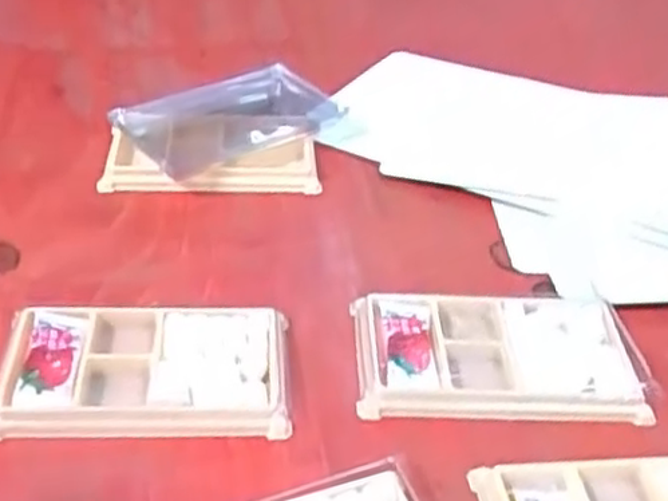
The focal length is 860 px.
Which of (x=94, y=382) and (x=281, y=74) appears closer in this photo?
(x=94, y=382)

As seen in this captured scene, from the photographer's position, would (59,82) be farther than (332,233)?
Yes

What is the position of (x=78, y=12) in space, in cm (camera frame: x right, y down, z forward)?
(-22.4, -20.9, 74.4)

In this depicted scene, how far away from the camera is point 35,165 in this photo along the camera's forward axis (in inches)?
21.82

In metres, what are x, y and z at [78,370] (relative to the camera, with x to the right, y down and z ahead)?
(-0.122, 0.057, 0.404)

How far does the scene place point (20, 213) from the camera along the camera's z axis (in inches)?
20.24

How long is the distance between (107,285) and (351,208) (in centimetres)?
15.7

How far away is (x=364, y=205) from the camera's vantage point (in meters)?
0.536

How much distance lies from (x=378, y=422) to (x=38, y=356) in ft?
0.533

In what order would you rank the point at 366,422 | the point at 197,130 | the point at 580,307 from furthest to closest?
the point at 197,130 → the point at 580,307 → the point at 366,422

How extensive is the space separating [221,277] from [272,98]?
0.612 feet

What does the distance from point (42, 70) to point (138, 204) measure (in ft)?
0.639

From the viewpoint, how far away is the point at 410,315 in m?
0.440

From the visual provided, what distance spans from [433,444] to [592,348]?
0.102 meters

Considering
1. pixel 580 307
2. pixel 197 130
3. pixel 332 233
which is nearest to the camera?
pixel 580 307

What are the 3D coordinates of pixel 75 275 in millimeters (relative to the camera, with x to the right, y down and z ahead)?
(-144, 14, 472)

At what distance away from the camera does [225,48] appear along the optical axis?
28.32 inches

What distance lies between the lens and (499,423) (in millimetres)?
403

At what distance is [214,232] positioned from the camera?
51.1cm

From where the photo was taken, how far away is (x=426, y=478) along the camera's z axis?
37.9 cm

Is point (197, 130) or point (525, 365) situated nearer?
point (525, 365)

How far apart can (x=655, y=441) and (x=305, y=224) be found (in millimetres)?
227

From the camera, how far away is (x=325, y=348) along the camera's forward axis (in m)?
0.440
